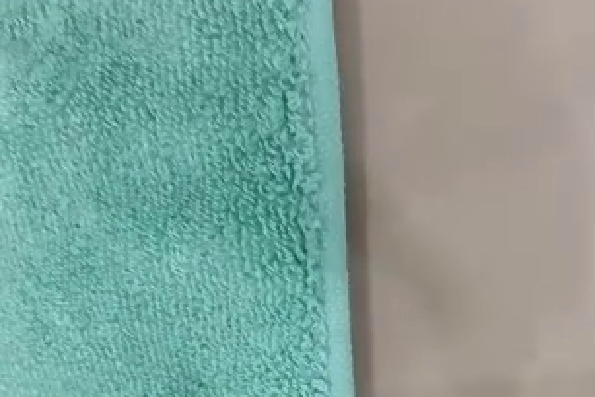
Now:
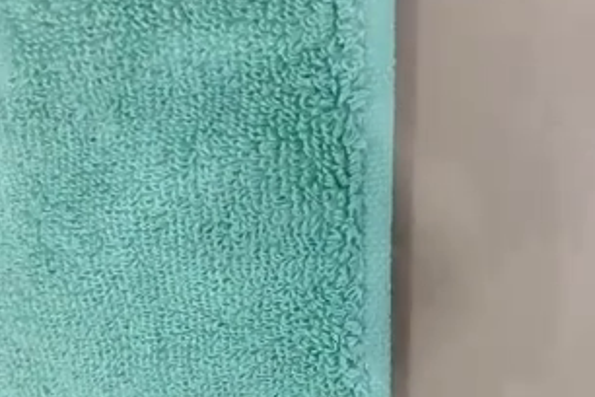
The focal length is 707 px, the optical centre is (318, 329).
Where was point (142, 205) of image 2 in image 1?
[123, 285]
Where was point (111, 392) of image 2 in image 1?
out of view
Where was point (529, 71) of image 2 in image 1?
[467, 147]
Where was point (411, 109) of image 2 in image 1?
[358, 189]
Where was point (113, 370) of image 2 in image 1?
out of view
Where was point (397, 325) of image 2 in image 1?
[358, 383]
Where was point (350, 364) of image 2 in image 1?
out of view
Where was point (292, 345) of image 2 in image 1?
out of view
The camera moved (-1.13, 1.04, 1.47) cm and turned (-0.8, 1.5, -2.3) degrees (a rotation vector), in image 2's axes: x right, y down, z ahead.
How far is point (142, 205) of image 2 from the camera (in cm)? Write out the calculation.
Same point in image 1: (123, 285)
Lens distortion: small
Corrected for the turn = (123, 285) rotated by (0.8, -1.5, 2.3) degrees = (105, 266)
Disparity in y = 266 - 205 = 61 px
Pixels from centre = 266 - 329 = -63 px
Depth = (focal length * move down - pixels from centre * move ahead) / disparity = (707 * 1.04 - (-63) * 1.47) / 61 = (735.28 - (-92.61)) / 61 = 827.89 / 61 = 13.6 cm
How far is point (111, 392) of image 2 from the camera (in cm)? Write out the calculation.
Same point in image 1: out of view, so can't triangulate
Depth ≈ 15.0 cm
